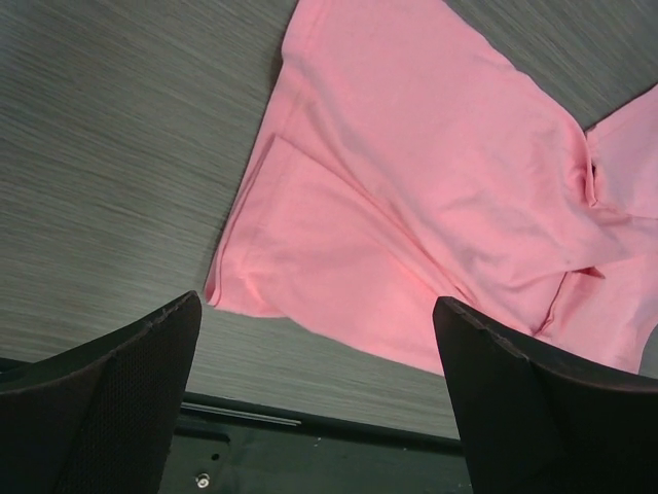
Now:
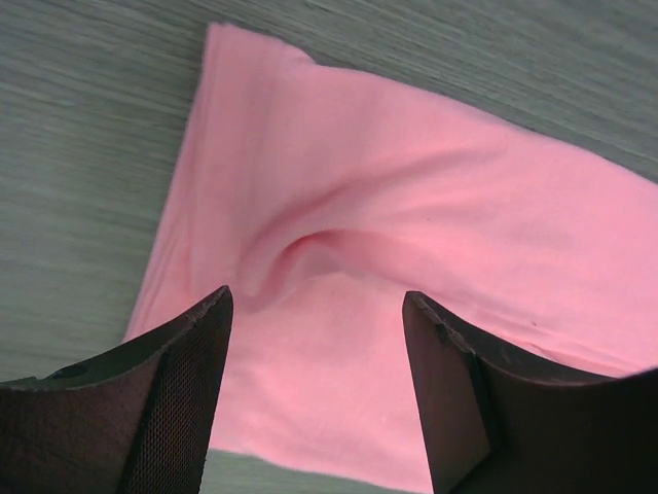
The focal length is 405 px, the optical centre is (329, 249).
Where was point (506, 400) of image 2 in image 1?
on the gripper
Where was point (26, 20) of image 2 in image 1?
out of view
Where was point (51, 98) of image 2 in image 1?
[242, 17]
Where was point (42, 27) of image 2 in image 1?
out of view
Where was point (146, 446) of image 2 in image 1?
on the gripper
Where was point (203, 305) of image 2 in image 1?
on the gripper
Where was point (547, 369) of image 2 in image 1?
on the gripper
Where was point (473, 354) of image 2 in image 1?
on the gripper
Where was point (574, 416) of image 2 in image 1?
on the gripper
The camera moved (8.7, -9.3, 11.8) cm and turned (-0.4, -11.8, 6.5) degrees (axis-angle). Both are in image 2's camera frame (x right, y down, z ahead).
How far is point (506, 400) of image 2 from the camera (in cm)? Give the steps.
In image 1: it moves with the camera, so can't triangulate
Estimated depth ≈ 6.9 cm
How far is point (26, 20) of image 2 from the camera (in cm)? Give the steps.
In image 1: out of view, so can't triangulate
Estimated depth ≈ 14.7 cm
